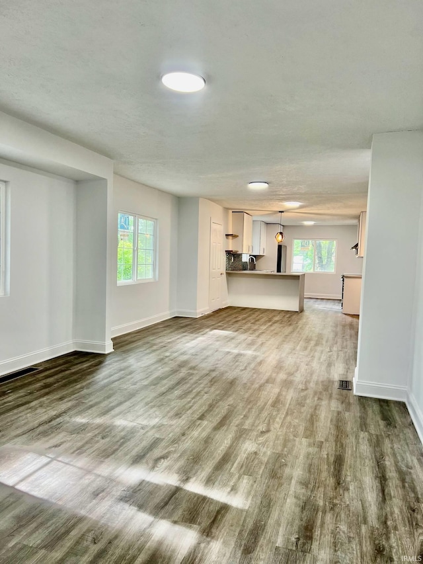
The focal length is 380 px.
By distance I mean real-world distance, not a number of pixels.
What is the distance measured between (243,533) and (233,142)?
346 centimetres

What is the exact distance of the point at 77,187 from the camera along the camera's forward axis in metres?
4.95

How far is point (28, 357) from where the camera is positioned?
4340mm

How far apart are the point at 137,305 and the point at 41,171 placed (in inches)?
113

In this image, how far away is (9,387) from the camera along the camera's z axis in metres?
3.68

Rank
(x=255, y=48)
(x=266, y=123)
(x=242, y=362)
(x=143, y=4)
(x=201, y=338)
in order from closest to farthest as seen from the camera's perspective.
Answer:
(x=143, y=4), (x=255, y=48), (x=266, y=123), (x=242, y=362), (x=201, y=338)

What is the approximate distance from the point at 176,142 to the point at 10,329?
2.70 meters

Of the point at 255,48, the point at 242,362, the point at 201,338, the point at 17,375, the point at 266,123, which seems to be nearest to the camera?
the point at 255,48

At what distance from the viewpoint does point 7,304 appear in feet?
13.2

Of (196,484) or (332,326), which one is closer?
(196,484)

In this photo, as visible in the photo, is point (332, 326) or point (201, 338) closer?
point (201, 338)

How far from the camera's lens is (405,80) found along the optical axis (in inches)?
97.1

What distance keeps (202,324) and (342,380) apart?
3488 mm

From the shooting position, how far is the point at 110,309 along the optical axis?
504 centimetres

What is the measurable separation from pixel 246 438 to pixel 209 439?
275mm

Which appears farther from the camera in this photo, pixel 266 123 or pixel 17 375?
pixel 17 375

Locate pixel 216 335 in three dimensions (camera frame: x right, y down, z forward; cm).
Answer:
(8, 90, 634)

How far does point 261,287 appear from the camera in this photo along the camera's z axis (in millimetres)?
9883

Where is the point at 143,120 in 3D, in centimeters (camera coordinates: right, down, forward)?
(-61, -146, 338)

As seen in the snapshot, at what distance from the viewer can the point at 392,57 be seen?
86.1 inches

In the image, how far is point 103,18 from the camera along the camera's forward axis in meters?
1.93

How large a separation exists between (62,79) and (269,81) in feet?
4.75

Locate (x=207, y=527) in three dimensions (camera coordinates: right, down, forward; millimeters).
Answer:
(-18, 1208, 1850)
